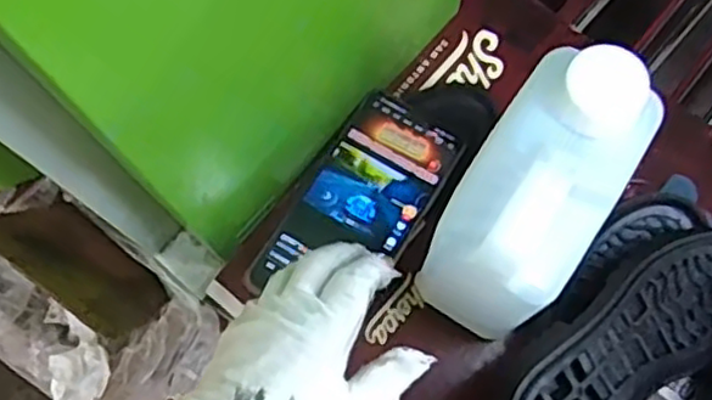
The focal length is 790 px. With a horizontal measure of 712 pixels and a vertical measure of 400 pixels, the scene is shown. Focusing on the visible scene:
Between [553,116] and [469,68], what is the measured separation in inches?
8.06

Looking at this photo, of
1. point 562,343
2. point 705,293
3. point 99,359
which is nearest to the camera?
point 562,343

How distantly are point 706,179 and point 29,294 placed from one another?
93.6 centimetres

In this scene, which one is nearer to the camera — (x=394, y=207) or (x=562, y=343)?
(x=562, y=343)

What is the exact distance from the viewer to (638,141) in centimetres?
39.4

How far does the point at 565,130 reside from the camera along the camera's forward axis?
1.276 ft

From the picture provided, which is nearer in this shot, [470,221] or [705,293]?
[470,221]

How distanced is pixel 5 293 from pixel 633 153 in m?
0.994

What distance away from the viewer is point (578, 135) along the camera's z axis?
38.7 cm

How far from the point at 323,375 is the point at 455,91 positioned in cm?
27.9

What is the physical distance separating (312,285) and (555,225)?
12.6 centimetres

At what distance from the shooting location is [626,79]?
374 millimetres

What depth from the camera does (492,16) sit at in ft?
1.985

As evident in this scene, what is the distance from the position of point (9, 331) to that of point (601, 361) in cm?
91.7

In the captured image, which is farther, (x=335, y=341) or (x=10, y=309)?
(x=10, y=309)

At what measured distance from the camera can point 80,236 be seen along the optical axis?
112.6 cm

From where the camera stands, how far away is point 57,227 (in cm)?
111.5

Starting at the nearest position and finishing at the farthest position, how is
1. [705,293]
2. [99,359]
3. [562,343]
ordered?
[562,343], [705,293], [99,359]

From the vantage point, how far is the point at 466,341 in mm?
532

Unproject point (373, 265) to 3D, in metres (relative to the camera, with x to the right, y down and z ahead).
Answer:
(0.009, 0.035, 0.422)

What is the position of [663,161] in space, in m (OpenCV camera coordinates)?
(0.224, -0.028, 0.576)

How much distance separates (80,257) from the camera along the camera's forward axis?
1091 mm

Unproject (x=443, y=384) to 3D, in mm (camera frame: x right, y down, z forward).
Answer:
(58, 122, 524)
